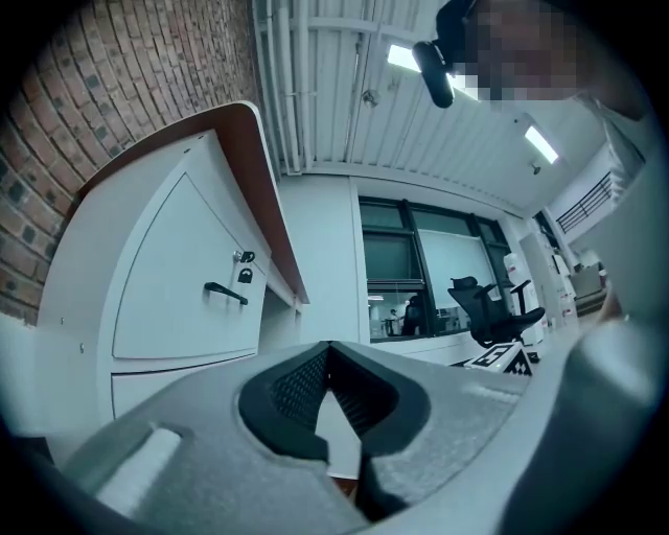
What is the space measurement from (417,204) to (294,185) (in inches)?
85.75

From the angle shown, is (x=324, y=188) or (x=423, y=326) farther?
(x=324, y=188)

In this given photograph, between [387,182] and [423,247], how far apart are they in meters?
1.18

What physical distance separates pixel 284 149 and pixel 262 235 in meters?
1.98

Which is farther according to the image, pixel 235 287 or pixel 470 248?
pixel 470 248

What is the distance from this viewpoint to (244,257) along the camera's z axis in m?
0.24

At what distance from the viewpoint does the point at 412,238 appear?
2.23 meters

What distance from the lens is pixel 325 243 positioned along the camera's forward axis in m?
1.77

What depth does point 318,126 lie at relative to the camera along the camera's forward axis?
1.76 metres

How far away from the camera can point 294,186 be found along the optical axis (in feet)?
7.03

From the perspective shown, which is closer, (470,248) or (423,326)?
(423,326)

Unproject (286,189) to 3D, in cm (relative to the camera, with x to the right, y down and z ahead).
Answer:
(-62.0, -108.3, 210.7)

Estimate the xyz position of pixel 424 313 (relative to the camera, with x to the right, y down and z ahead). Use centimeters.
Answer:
(125.2, 65.3, 185.7)

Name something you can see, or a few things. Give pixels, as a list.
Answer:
- office chair (486, 308)

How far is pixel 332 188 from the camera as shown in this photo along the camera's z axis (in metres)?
2.17

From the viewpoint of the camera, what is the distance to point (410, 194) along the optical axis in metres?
2.46

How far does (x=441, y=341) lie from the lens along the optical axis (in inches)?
54.86

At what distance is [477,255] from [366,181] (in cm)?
241.1
